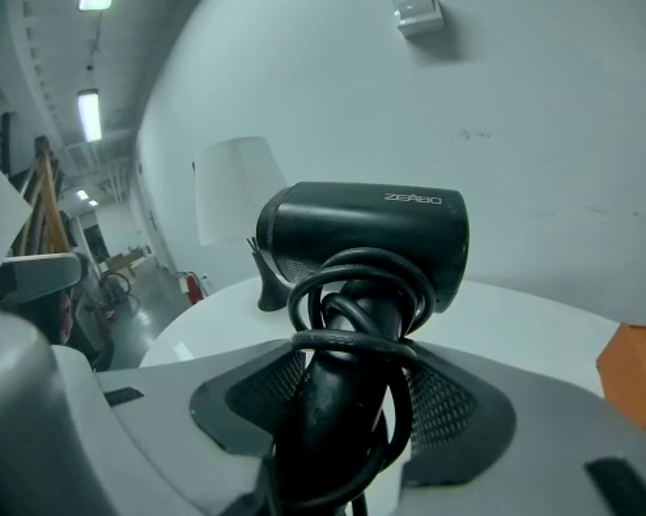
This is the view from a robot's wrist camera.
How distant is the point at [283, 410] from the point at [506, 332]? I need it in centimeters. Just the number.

35.3

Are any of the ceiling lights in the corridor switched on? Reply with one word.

Yes

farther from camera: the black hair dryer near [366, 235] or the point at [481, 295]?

point at [481, 295]

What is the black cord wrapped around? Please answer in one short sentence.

The cord is wrapped around the handle of the hair dryer.

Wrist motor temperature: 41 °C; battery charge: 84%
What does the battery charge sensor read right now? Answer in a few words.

84% charge

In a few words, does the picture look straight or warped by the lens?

Warped, like a wide-angle lens

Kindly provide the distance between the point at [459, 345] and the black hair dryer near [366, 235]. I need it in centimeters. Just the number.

28.8

